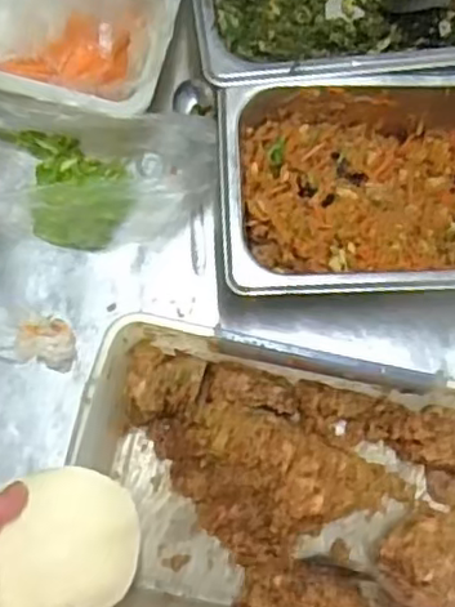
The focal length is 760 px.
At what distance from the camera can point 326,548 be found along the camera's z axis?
1.836 feet

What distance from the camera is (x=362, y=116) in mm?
574

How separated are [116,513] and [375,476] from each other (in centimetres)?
20.2

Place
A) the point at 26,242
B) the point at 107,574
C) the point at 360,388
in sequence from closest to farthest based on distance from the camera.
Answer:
the point at 107,574 → the point at 360,388 → the point at 26,242

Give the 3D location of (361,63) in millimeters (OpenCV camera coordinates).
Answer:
(95, -168, 546)

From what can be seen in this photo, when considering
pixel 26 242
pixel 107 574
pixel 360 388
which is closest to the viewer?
pixel 107 574

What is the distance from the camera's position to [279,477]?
52.2 centimetres

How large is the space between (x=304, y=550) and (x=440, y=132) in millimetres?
342

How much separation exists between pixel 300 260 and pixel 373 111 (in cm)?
12.3

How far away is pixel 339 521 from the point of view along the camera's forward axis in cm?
56.7

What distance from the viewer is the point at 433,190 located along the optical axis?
611 millimetres

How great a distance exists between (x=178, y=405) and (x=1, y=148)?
249 mm

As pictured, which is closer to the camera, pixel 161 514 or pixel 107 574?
pixel 107 574

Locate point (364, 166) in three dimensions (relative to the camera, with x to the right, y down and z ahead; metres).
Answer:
(0.106, -0.105, 0.592)

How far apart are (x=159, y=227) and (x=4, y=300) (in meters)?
0.13

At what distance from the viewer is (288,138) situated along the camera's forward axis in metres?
0.57

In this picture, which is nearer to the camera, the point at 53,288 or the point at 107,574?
the point at 107,574

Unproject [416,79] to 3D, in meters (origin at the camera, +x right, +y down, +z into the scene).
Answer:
(0.136, -0.160, 0.551)

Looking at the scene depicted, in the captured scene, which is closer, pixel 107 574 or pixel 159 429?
pixel 107 574

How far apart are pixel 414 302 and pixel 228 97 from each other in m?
0.21

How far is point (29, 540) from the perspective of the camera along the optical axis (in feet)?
1.47

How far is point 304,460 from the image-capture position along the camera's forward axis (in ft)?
1.72

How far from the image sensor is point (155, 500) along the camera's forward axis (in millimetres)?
566
